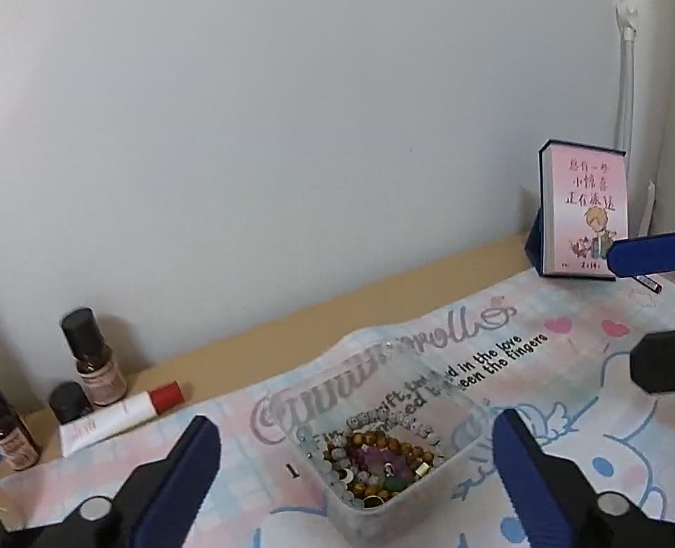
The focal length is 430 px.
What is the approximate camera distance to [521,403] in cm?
29.8

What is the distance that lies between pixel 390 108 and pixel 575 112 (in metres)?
0.362

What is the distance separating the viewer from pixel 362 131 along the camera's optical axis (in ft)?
1.342

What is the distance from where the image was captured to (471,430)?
270 mm

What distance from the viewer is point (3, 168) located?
24.9cm

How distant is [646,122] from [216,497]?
0.825 m

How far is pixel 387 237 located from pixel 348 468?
0.285 meters

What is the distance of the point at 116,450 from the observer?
272 millimetres

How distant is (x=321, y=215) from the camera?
16.58 inches

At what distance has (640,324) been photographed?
0.369 metres

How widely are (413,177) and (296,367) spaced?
24.3 cm

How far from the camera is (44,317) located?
0.307 metres

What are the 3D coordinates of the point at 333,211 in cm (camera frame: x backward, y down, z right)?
(-42.6, -6.2, -0.4)

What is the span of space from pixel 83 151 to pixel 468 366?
0.357 metres

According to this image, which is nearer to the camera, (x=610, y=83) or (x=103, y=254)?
(x=103, y=254)

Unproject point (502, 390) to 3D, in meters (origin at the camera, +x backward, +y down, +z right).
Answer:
(-0.313, 0.091, 0.130)

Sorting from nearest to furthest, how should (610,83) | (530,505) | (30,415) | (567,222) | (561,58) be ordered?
1. (530,505)
2. (30,415)
3. (567,222)
4. (561,58)
5. (610,83)

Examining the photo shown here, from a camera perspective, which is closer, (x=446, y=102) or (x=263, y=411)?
(x=263, y=411)

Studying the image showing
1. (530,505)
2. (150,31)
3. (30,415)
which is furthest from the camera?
(30,415)

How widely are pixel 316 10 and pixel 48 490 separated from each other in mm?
445

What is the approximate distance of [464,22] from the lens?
0.414 meters

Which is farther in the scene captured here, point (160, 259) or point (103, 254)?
point (160, 259)

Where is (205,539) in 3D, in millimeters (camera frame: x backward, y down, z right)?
(-213, 156, -81)
